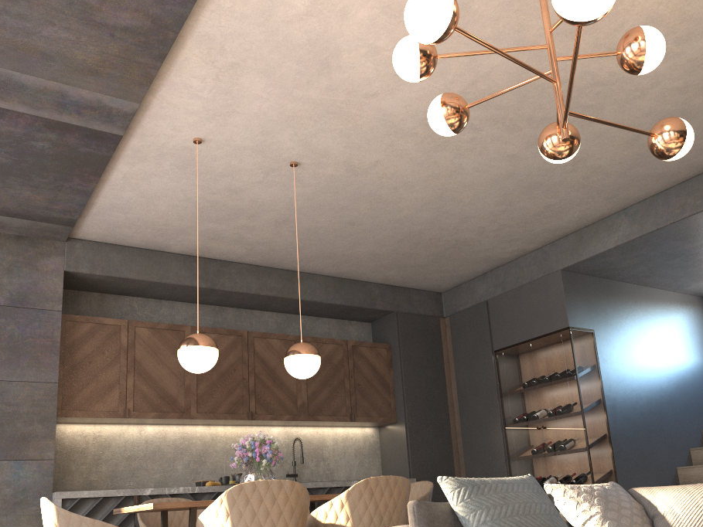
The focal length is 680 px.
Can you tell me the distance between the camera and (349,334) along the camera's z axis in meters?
7.63

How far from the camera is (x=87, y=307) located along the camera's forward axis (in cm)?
619

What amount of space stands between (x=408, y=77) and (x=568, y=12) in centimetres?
96

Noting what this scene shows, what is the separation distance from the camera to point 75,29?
3446 mm

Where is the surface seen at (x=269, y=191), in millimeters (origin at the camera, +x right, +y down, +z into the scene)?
(-622, -544, 5268)

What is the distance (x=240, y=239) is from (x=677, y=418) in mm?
4658

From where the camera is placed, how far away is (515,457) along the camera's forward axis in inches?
260

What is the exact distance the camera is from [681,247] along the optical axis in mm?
6119

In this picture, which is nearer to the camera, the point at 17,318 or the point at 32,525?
the point at 32,525

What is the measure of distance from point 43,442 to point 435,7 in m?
4.46

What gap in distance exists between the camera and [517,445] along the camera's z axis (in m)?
6.60

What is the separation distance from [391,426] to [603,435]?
2197 mm

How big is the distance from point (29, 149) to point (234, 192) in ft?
4.69

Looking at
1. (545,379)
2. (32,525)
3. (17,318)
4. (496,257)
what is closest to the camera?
(32,525)

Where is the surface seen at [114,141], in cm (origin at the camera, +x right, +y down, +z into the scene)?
(-149, -76, 440)

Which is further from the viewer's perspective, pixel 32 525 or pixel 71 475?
pixel 71 475

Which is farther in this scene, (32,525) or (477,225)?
(477,225)

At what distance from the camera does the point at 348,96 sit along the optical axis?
4181mm

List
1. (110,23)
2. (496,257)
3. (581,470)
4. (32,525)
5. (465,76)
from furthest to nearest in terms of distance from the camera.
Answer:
(496,257)
(581,470)
(32,525)
(465,76)
(110,23)

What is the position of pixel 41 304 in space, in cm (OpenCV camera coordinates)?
(-250, 34, 552)

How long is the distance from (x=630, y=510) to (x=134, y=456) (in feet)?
14.3

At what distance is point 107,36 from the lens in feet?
11.5

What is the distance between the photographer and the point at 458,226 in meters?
6.13
